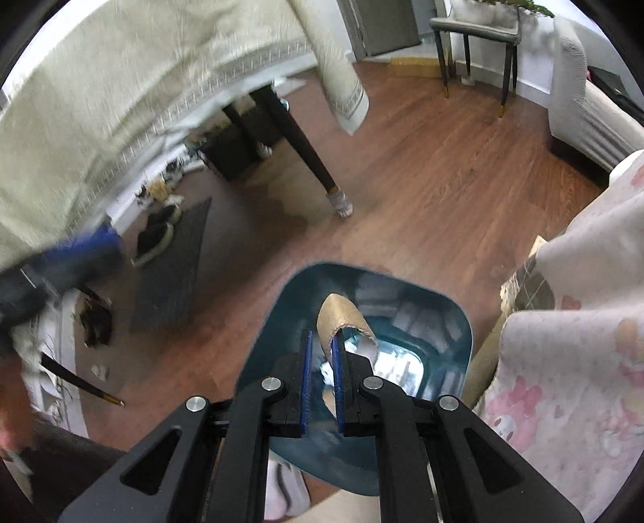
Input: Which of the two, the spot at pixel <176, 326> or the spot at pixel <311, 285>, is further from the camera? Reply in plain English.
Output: The spot at pixel <176, 326> is the more distant one.
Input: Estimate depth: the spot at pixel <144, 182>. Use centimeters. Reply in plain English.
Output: Its depth is about 112.1 cm.
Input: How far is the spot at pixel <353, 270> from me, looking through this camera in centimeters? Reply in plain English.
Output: About 28.0 cm from the camera.
